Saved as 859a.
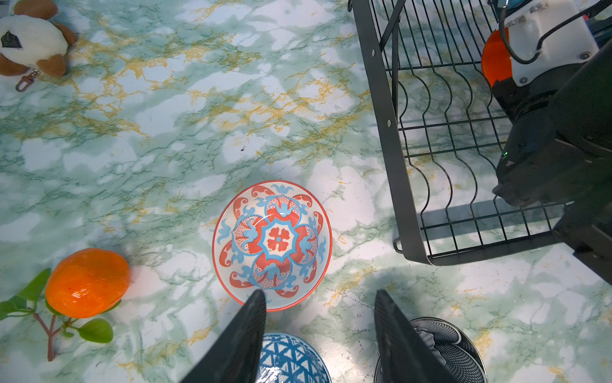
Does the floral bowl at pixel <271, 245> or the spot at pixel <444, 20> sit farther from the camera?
The spot at pixel <444, 20>

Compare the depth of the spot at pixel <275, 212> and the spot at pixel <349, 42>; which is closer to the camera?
The spot at pixel <275, 212>

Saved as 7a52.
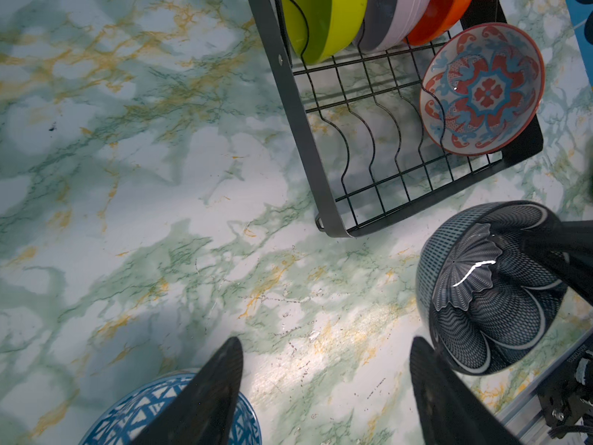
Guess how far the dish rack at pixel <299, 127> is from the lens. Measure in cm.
About 21.9 centimeters

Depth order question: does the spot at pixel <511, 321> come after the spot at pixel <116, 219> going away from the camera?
No

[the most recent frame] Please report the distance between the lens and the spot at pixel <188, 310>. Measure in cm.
About 24.4 centimeters

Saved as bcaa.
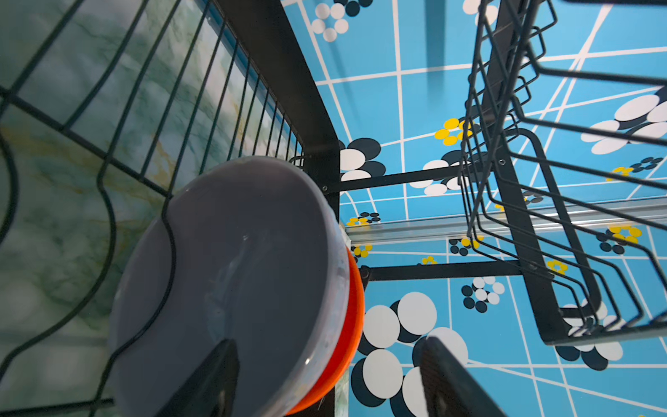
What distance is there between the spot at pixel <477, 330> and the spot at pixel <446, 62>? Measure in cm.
About 44.6 centimeters

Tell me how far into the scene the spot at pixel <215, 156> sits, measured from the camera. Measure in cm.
About 23.1 centimeters

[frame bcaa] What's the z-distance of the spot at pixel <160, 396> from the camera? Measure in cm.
About 12.1 centimeters

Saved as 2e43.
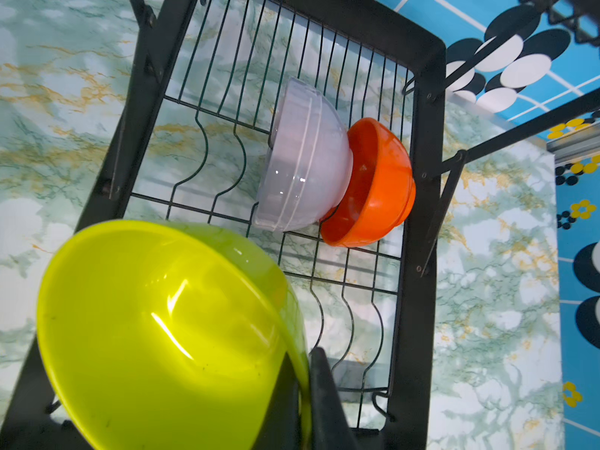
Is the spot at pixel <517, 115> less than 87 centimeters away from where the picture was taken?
Yes

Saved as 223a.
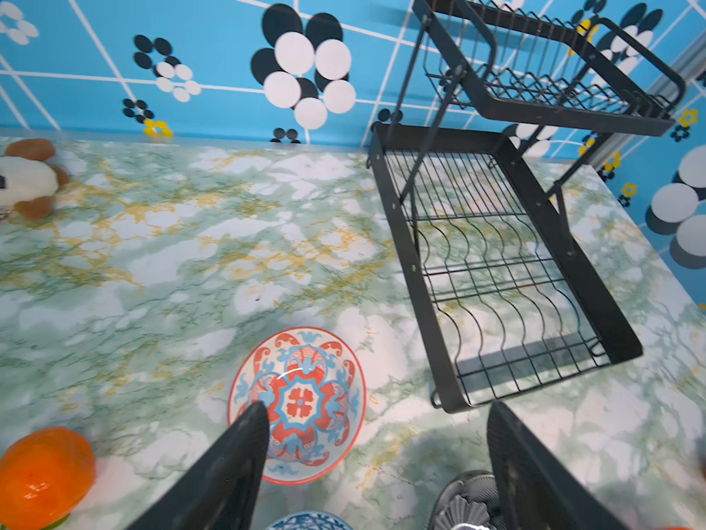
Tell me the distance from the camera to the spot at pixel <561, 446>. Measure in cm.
About 35.9 centimeters

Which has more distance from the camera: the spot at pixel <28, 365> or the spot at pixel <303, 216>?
The spot at pixel <303, 216>

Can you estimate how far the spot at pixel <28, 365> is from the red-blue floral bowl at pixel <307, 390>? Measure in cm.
About 26.3 centimeters

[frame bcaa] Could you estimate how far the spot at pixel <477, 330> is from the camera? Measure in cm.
About 54.4 centimeters

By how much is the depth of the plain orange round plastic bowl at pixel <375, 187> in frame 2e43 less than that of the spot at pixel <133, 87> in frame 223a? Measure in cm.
24.3 centimeters

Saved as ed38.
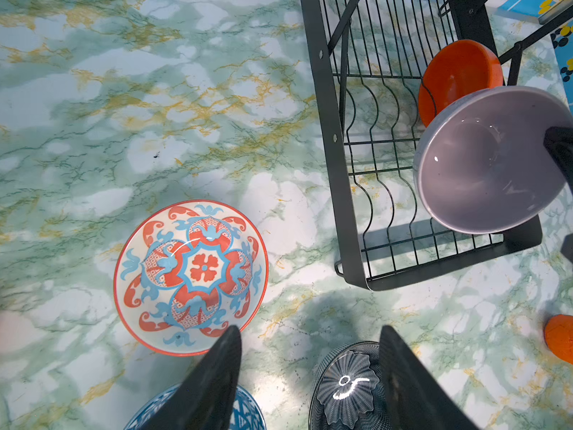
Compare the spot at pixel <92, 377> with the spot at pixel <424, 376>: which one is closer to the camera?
The spot at pixel <424, 376>

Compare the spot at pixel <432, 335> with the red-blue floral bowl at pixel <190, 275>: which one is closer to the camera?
The red-blue floral bowl at pixel <190, 275>

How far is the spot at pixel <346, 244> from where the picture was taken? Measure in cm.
About 26.4 centimeters

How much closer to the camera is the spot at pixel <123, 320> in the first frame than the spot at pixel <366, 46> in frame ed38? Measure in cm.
9.6 centimeters

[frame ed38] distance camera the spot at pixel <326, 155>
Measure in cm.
About 28.5 centimeters

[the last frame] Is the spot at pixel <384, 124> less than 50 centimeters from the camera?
Yes

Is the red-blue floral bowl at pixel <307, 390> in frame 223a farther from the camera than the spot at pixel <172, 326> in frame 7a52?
Yes

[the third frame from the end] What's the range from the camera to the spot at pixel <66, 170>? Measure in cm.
About 21.6 centimeters

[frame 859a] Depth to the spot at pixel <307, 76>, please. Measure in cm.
About 33.1 centimeters

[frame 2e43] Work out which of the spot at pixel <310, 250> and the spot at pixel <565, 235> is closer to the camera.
The spot at pixel <310, 250>

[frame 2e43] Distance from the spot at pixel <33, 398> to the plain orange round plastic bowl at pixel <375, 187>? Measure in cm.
About 25.2 centimeters

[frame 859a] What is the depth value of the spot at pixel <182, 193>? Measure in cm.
About 28.0 centimeters

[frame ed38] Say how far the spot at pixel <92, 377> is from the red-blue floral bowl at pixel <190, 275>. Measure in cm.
About 11.4 centimeters

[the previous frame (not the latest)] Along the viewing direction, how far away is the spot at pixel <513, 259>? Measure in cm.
About 49.1 centimeters

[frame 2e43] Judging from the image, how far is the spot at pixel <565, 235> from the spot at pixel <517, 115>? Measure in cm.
About 21.2 centimeters

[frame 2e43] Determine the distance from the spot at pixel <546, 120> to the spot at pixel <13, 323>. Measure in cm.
About 41.3 centimeters

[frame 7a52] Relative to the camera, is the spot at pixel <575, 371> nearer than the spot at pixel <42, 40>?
No

